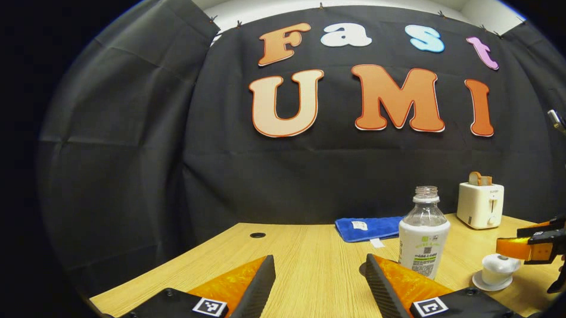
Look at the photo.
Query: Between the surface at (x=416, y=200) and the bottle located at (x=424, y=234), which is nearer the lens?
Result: the bottle located at (x=424, y=234)
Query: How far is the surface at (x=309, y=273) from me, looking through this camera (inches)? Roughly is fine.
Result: roughly 14 inches
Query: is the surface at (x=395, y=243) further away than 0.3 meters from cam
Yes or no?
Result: yes
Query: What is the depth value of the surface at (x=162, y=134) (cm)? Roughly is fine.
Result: roughly 71 centimeters
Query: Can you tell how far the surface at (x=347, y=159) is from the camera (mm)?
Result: roughly 699 millimeters
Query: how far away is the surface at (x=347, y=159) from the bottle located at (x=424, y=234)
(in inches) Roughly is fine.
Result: roughly 22 inches
